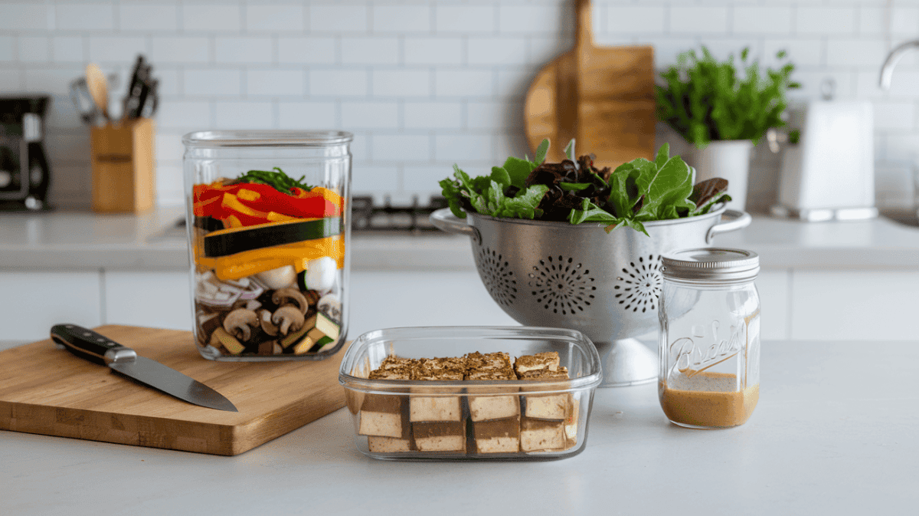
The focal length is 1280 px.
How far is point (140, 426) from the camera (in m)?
1.047
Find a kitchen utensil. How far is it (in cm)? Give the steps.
Position in the image: (585, 276)
Endpoints: (431, 221), (745, 226)
Size in pixels = √((745 − 431)² + (226 − 221)²) = 314 px
True size ≈ 28.6 cm
Depth = focal length × true size ÷ size in pixels = 1280 × 28.6 ÷ 314 = 116.6 cm
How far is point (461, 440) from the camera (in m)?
0.993
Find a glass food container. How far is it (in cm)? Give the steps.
Position in the image: (467, 399)
Endpoints: (345, 392), (592, 392)
Size in pixels = 592 − 345 = 247 px
True size ≈ 19.2 cm
Depth = focal length × true size ÷ size in pixels = 1280 × 19.2 ÷ 247 = 99.5 cm
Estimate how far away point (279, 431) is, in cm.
107.1
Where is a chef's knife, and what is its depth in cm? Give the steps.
Position in the image: (136, 366)
Endpoints: (51, 327), (237, 410)
Size in pixels = √((237 − 51)² + (410 − 327)²) = 204 px
True size ≈ 18.8 cm
Depth = focal length × true size ÷ size in pixels = 1280 × 18.8 ÷ 204 = 118.0 cm
